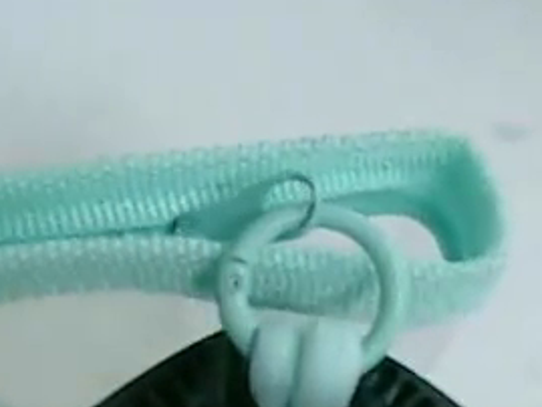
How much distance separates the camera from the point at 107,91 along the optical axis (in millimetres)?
380

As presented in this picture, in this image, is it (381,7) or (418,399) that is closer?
(418,399)

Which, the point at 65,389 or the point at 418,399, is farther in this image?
the point at 65,389

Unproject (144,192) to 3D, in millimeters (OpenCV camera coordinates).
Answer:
(-18, -2, 130)

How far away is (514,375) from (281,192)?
0.253m

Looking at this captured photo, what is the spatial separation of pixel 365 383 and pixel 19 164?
10.33 inches

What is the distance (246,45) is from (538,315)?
172mm

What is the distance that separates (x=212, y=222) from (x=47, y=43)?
28.0 centimetres

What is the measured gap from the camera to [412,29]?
42.3 cm

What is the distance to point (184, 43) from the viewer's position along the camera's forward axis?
400mm

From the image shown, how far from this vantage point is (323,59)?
0.407 m

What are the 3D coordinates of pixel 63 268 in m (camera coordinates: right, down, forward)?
(-0.029, 0.009, 0.131)

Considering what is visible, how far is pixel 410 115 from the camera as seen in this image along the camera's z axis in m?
0.400

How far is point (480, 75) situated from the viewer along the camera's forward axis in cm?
41.6

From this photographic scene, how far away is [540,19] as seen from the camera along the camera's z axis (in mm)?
438

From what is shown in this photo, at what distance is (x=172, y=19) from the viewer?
405 millimetres

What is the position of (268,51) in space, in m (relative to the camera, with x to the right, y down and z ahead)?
(-0.001, -0.068, 0.404)

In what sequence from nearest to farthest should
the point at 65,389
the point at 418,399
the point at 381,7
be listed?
1. the point at 418,399
2. the point at 65,389
3. the point at 381,7

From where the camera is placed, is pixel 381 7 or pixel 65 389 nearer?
pixel 65 389

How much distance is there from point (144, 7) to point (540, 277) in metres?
0.208

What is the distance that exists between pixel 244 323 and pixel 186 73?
10.96 inches

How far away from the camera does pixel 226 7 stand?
1.353 ft

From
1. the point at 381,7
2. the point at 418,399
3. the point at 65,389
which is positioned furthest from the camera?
the point at 381,7
